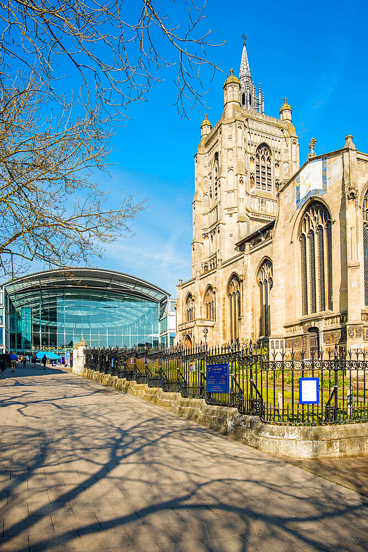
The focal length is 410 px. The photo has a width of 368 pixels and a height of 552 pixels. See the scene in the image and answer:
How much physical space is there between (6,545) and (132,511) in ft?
4.25

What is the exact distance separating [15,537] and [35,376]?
77.4 ft

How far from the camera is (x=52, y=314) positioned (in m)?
61.4

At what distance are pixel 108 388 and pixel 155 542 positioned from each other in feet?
50.1

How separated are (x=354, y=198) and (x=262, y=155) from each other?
127 feet

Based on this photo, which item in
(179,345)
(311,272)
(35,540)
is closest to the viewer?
(35,540)

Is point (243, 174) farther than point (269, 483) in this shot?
Yes

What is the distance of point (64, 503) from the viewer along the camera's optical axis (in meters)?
4.46

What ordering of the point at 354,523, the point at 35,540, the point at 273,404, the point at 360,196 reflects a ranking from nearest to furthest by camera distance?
1. the point at 35,540
2. the point at 354,523
3. the point at 273,404
4. the point at 360,196

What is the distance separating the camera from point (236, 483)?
5.41 m

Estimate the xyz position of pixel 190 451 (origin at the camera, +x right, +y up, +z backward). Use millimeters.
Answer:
(111, -2935, -6891)

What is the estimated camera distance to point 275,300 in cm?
2872

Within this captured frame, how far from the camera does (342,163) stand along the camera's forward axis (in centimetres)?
2344

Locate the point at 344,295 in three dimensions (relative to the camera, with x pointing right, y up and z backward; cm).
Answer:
(894, -106, -2291)

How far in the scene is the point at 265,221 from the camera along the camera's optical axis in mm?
54656

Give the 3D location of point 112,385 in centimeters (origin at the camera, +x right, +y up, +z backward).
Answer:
(-326, -497, -1867)

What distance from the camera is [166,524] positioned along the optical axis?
13.4 ft

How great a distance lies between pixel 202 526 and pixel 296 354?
2402 cm

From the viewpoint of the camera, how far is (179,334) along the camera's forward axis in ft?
160

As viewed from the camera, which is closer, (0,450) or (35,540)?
(35,540)

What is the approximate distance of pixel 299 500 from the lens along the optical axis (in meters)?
4.97

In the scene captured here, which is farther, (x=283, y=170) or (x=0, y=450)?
(x=283, y=170)

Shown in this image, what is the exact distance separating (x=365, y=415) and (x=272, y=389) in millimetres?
7794
